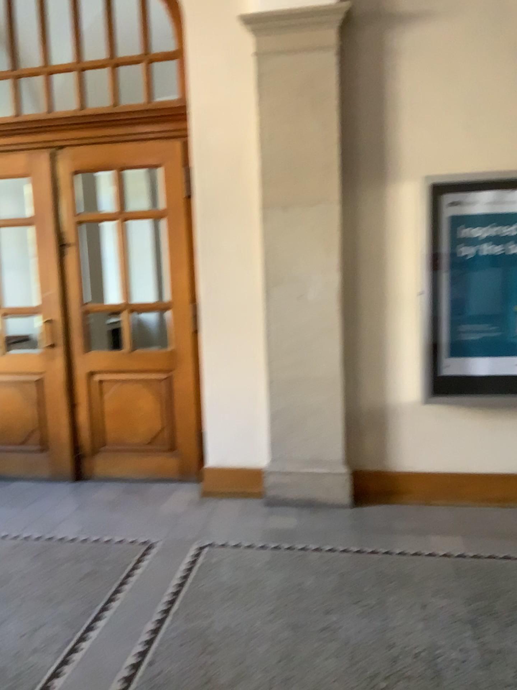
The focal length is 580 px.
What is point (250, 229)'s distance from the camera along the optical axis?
13.0ft

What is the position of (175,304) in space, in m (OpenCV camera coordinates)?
(-0.63, -0.25, 4.42)

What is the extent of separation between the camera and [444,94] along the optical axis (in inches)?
147

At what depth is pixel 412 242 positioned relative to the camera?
3.75 m

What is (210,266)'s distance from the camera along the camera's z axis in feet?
13.5

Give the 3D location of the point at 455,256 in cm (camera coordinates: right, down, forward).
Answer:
(129, -53, 376)

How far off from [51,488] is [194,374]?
4.78ft

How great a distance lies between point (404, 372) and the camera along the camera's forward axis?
391 cm

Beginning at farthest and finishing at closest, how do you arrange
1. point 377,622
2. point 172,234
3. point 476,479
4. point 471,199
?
point 172,234 → point 476,479 → point 471,199 → point 377,622

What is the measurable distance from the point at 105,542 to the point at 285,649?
5.01ft

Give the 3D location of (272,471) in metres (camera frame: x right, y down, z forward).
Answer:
(0.10, 0.95, 4.07)

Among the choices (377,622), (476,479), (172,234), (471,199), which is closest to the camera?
(377,622)

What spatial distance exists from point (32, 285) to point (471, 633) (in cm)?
382

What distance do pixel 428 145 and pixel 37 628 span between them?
3.57m

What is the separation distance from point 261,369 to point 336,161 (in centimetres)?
151

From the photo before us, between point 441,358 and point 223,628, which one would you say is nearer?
point 223,628

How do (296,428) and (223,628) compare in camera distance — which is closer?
(223,628)

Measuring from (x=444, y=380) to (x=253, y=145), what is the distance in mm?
2025

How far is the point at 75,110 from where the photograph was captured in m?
4.36

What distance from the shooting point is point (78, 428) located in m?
4.66

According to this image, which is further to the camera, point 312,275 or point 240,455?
point 240,455

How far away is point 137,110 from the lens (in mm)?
4301

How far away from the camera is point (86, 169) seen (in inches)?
174
